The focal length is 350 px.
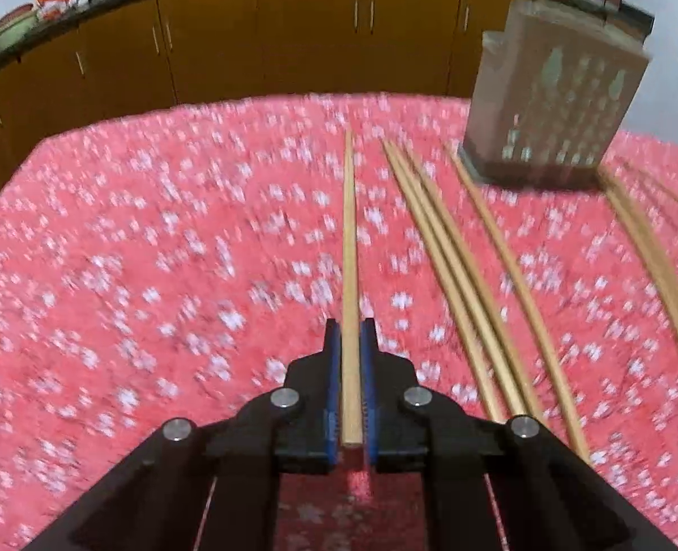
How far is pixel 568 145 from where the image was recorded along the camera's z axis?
0.215 metres

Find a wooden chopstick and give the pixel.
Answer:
[349,237]

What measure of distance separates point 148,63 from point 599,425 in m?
1.532

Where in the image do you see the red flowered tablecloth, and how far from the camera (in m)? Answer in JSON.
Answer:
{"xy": [124, 271], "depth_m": 0.196}

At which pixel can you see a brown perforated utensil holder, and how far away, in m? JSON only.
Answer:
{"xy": [549, 96], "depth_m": 0.181}

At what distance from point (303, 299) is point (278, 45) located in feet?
4.067

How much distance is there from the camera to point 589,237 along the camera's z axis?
215 millimetres

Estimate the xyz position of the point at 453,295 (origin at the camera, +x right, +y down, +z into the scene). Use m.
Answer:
(0.063, 0.012, 0.185)

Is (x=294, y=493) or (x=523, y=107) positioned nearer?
(x=294, y=493)

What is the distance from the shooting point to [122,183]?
250 mm

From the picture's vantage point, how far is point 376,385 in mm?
87

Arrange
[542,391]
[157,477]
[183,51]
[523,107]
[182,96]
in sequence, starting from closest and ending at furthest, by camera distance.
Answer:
1. [157,477]
2. [542,391]
3. [523,107]
4. [183,51]
5. [182,96]

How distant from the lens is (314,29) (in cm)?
103.0

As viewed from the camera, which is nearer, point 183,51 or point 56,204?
point 56,204

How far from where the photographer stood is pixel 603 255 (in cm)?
20.4

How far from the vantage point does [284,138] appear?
0.282 meters

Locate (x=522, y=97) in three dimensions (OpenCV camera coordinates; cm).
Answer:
(12.1, -11.5, 18.4)

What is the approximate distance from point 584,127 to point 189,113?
0.374 meters

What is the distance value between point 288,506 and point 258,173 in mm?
223

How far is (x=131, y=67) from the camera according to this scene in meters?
1.010
